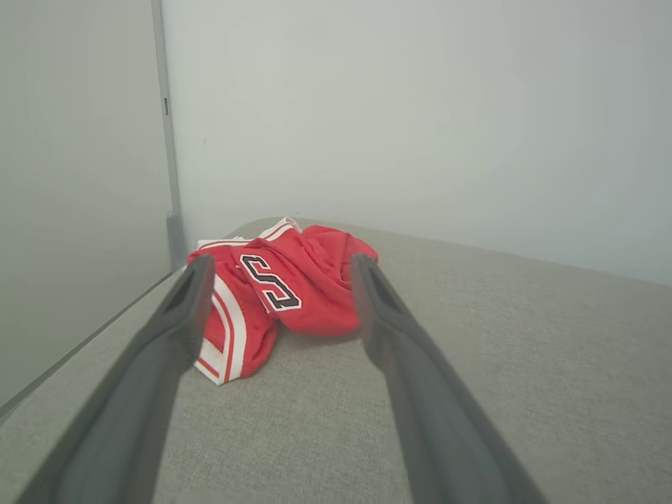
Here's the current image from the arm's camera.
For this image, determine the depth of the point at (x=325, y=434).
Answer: Around 241 millimetres.
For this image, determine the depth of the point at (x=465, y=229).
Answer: Around 703 millimetres.
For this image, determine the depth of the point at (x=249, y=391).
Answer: Around 262 millimetres.
